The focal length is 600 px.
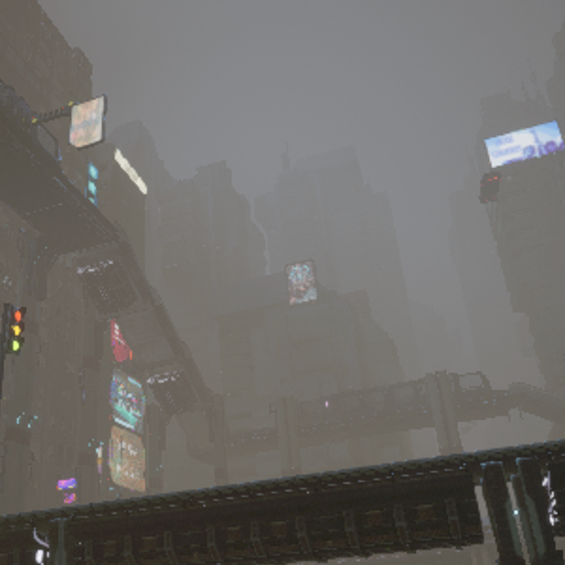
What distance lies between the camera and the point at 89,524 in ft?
57.0

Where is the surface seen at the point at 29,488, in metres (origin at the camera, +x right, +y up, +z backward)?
(-22.92, -18.78, -51.36)

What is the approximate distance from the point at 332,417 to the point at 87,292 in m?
29.7

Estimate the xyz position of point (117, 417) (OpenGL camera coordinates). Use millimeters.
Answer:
(-19144, -15862, -67253)

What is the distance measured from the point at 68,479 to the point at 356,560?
92.3 ft

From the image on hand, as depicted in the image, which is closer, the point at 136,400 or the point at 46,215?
the point at 46,215

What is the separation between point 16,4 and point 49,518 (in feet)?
226

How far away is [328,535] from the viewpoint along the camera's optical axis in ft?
52.0

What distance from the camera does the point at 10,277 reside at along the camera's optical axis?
57.0 meters

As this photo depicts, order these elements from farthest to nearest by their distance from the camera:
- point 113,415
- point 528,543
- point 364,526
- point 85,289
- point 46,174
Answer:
1. point 113,415
2. point 85,289
3. point 46,174
4. point 528,543
5. point 364,526

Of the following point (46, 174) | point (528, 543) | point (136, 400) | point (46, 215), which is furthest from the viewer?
point (136, 400)

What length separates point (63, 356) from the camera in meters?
59.2

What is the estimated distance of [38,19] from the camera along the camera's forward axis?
245ft

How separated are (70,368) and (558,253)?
62289mm

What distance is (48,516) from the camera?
60.1ft

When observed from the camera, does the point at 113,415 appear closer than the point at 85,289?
No

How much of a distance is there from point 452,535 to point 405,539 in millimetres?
1201

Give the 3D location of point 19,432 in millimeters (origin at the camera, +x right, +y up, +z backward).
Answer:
(-19276, -11118, -42125)

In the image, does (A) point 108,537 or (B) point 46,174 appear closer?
(A) point 108,537

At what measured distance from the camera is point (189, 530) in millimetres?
17192

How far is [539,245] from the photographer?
271 ft

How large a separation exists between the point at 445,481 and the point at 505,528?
74.1 inches

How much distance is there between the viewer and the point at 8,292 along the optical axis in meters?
56.1
